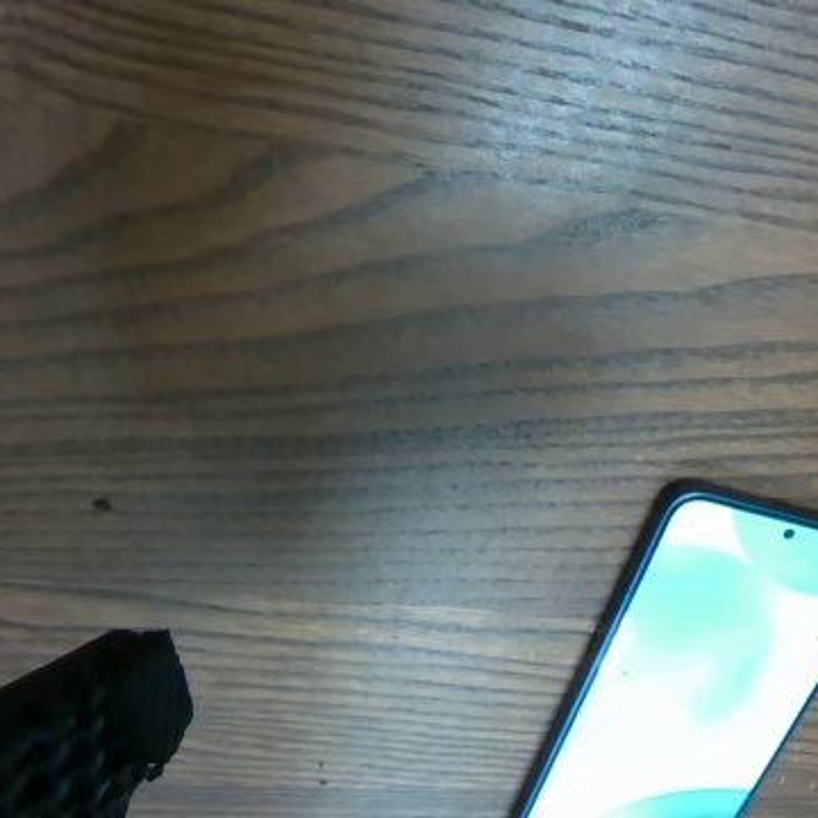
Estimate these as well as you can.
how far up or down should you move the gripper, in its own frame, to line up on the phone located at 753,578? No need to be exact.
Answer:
6cm down.
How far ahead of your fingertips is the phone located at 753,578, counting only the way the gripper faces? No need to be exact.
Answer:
10cm.
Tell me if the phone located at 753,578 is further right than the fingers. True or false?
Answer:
True.
